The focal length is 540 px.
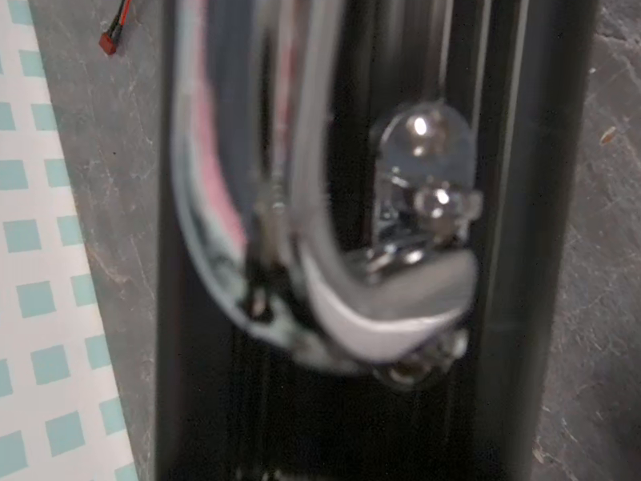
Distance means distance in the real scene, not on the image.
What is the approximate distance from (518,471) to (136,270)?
0.41 m

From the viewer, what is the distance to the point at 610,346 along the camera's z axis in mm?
217

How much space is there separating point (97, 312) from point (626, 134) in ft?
1.60

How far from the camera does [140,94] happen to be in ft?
1.38

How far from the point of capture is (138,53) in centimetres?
41.7

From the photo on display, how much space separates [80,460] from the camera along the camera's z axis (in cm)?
48.8

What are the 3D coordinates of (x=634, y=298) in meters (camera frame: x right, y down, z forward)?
(0.120, 0.020, 0.210)

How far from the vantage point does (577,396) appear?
0.23m

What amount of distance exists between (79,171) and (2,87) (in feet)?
0.45

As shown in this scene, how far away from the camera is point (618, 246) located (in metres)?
0.21

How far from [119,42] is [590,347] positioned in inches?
15.60

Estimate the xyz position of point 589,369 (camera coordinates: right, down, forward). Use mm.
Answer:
(109, 49, 223)

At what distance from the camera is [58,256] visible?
0.53m

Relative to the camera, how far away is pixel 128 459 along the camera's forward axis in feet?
1.70

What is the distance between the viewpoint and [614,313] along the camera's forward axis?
21.4 cm

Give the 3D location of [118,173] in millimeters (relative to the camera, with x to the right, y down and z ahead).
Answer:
(-172, -54, 451)
